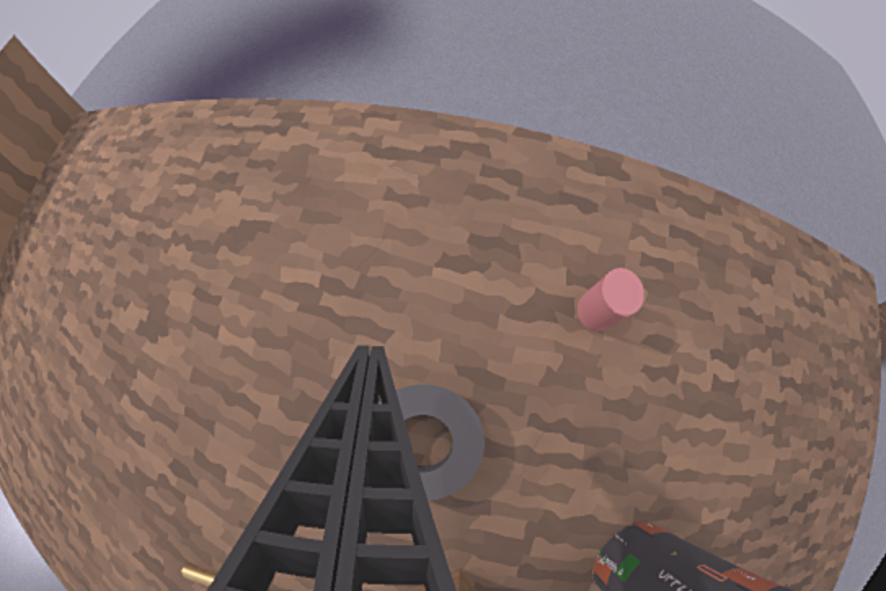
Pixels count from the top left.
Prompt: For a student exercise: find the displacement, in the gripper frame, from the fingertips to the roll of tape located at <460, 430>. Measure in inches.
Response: right by 1.6 in; down by 2.9 in; forward by 1.6 in

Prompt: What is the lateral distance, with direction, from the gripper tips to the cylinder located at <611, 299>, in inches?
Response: right by 4.6 in

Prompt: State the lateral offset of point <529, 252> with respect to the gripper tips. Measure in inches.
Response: right by 3.6 in

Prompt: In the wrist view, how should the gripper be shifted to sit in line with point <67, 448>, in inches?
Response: left by 12.7 in; down by 7.0 in

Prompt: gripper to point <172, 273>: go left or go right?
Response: left

